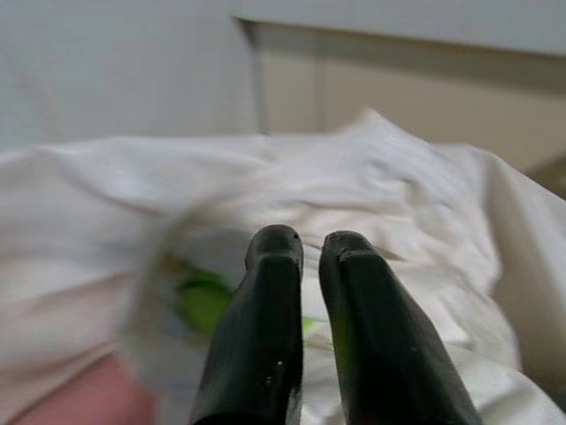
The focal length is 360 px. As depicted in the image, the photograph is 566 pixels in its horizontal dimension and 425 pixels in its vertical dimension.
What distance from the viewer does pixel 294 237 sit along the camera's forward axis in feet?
0.31

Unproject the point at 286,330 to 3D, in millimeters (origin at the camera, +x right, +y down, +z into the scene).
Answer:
(1, 21, 60)

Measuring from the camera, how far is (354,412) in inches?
2.51

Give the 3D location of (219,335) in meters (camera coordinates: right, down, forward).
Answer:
(-0.011, 0.022, 0.064)

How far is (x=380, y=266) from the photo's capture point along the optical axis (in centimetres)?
7.4

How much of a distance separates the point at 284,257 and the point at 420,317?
0.03 meters

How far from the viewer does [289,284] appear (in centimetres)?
6.9

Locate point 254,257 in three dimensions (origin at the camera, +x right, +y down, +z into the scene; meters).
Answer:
(-0.006, 0.011, 0.081)

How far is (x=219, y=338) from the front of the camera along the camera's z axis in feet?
0.21

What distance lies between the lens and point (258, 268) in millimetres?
74

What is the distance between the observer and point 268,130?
0.39m

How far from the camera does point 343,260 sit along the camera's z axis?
0.257 feet

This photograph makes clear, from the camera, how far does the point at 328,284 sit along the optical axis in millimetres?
84
